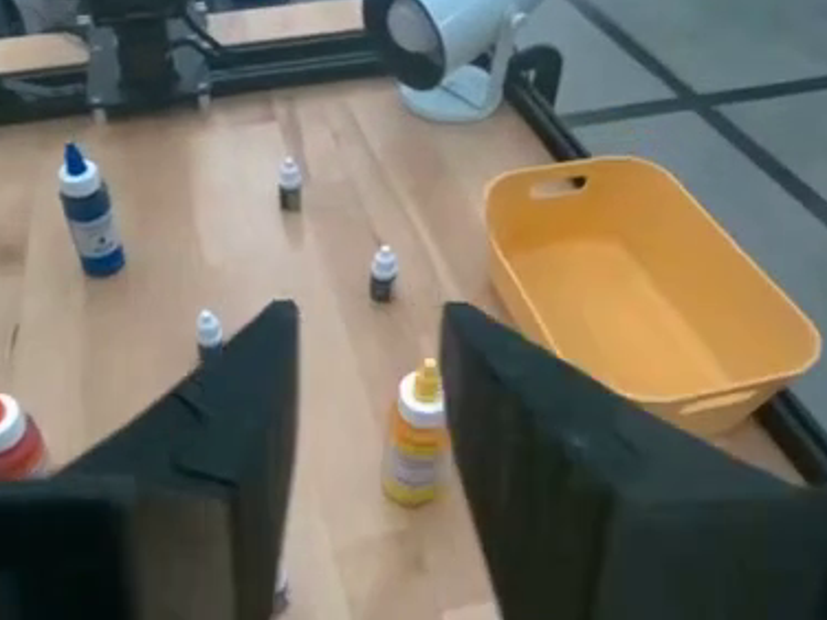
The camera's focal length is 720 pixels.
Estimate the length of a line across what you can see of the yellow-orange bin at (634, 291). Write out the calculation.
True size ≈ 21.7 cm
Edges: (518, 169), (748, 412)
Size in pixels = √((748 − 518)² + (412 − 169)²) = 335 px
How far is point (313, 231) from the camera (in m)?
0.60
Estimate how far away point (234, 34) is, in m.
0.85
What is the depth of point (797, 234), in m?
1.78
